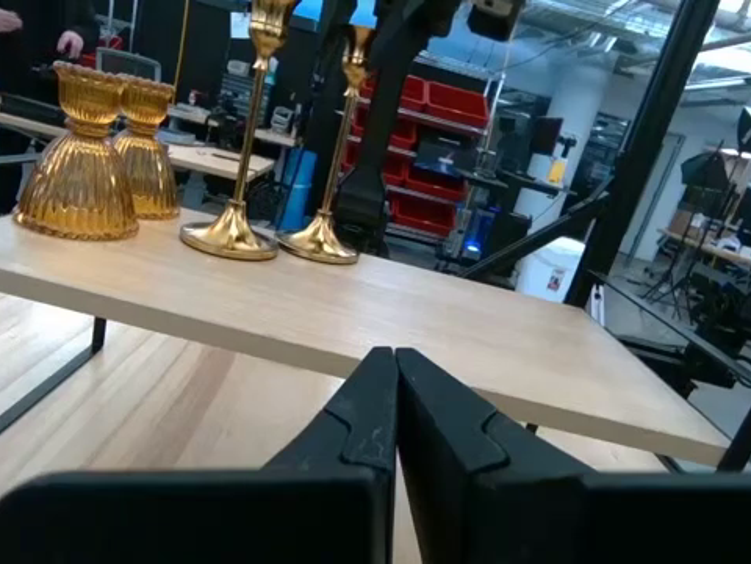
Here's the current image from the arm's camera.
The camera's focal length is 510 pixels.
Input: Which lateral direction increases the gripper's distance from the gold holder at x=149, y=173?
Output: right
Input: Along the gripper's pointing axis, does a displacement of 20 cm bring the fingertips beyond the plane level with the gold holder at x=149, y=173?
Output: no
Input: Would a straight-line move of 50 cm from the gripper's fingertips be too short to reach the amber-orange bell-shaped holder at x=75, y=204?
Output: no
